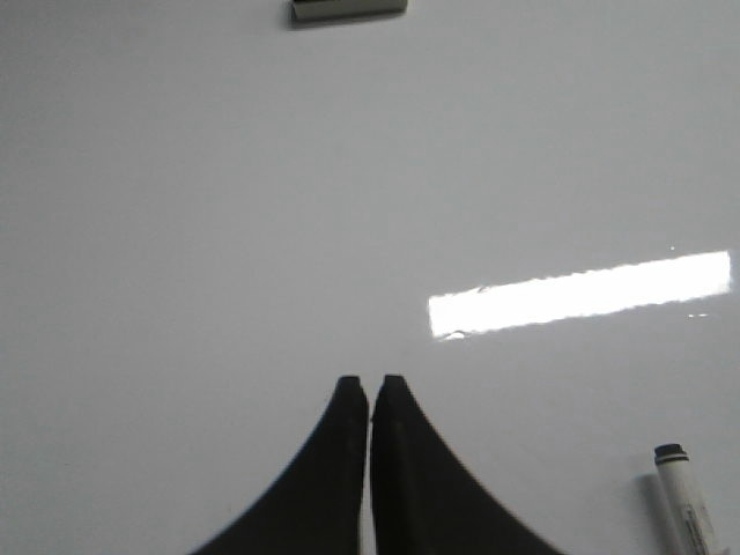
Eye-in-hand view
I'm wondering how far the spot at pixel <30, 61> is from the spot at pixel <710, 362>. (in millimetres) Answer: 579 mm.
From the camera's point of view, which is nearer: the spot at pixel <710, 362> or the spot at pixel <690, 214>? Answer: The spot at pixel <710, 362>.
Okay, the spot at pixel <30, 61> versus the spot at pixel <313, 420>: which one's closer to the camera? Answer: The spot at pixel <313, 420>.
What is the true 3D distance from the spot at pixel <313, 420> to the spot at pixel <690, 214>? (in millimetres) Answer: 275 mm.
